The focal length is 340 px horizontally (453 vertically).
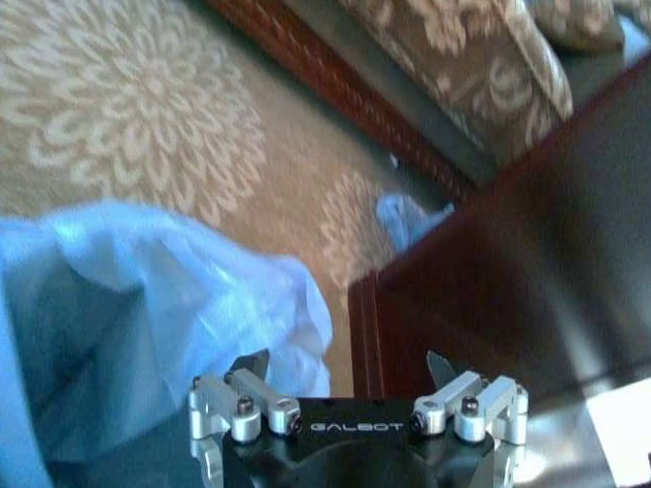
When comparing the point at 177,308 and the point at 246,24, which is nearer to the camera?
the point at 177,308

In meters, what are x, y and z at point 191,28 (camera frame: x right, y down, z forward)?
(-0.288, -0.346, 0.721)

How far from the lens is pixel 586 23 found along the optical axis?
86.1cm

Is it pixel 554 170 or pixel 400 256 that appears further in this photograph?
pixel 400 256

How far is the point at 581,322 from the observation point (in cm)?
83.4

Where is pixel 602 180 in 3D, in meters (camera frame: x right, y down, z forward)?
(0.431, -0.074, 0.515)

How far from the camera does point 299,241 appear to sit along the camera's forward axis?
70.1 cm

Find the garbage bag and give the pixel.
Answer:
[150,307]

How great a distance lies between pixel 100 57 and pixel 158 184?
0.19 m

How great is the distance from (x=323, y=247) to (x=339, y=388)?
23.0 cm

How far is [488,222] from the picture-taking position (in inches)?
22.55

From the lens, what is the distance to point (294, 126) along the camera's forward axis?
82.9 centimetres

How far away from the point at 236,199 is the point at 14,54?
0.34m

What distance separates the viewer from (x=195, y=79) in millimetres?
677

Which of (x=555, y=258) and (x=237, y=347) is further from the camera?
(x=555, y=258)

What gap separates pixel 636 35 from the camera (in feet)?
2.89

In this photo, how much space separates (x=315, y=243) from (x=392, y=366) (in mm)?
251

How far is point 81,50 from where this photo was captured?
544mm
